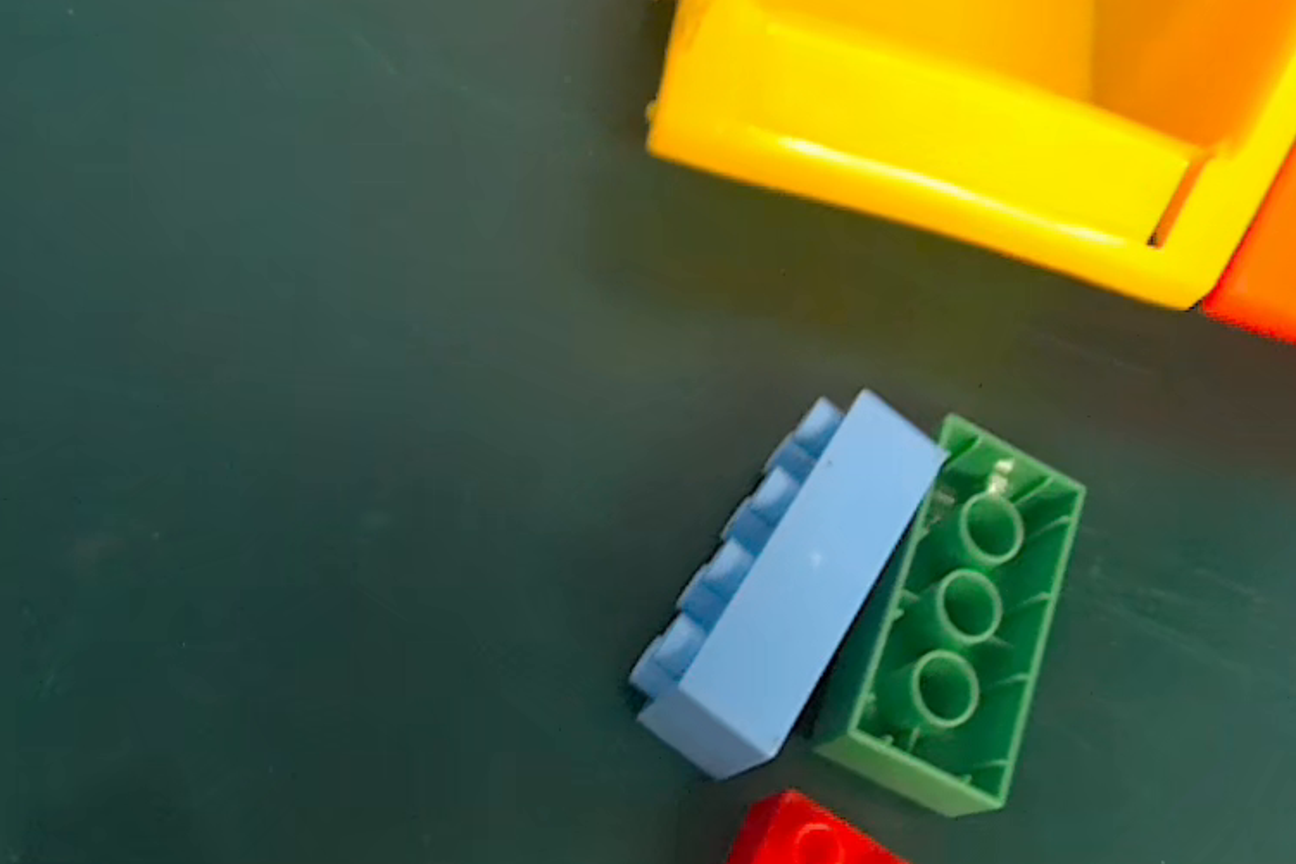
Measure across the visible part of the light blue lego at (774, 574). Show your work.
Real size ≈ 2.6 cm
Edges: (723, 541), (851, 624)
Size in the image = √((851 - 723)² + (624 - 541)²) = 153 px
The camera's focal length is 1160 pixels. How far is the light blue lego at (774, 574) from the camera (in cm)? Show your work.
Distance = focal length × real size / size in the image = 1160 × 2.6 / 153 = 19.7 cm
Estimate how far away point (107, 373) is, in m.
0.201
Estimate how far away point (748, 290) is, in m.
0.242
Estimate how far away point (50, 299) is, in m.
0.202
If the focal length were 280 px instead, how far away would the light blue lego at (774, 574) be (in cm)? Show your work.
Distance = focal length × real size / size in the image = 280 × 2.6 / 153 = 4.8 cm
